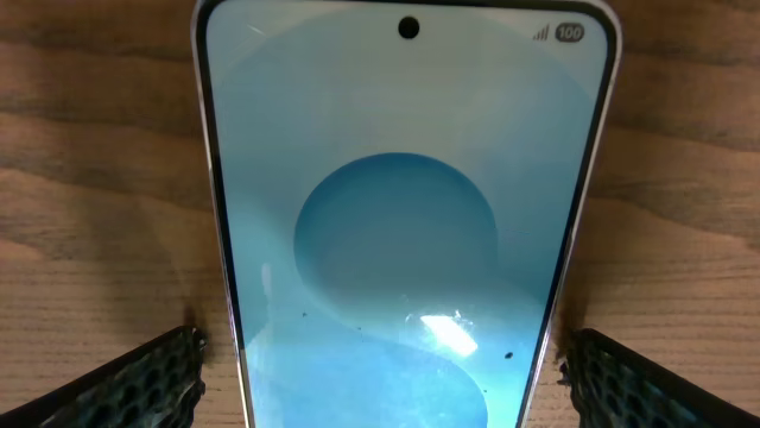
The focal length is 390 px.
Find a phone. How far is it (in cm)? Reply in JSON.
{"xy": [405, 113], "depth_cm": 6.7}
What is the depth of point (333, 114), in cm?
6.7
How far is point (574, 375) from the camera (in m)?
0.09
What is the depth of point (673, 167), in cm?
8.0
